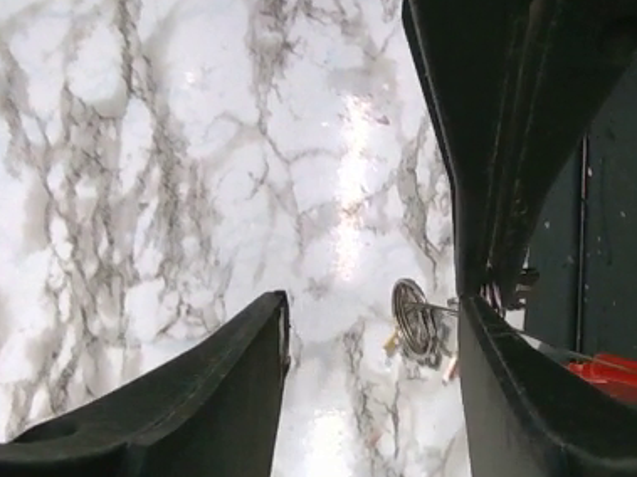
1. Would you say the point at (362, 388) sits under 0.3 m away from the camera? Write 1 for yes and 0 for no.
0
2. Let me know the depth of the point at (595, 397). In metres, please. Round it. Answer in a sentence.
By my estimate, the point at (595, 397) is 0.08 m from the camera.
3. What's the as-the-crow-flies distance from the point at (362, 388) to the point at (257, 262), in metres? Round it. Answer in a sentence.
A string stretched from the point at (362, 388) to the point at (257, 262) would measure 0.11 m.
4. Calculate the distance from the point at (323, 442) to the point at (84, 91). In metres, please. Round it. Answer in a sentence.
The straight-line distance between the point at (323, 442) and the point at (84, 91) is 0.32 m.
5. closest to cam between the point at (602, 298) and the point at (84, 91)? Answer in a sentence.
Of the point at (602, 298) and the point at (84, 91), the one in front from the camera's view is the point at (602, 298).
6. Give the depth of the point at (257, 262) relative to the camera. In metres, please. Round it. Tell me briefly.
The point at (257, 262) is at a depth of 0.47 m.
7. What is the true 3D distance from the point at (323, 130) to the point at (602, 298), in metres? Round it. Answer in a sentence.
The actual distance between the point at (323, 130) and the point at (602, 298) is close to 0.23 m.
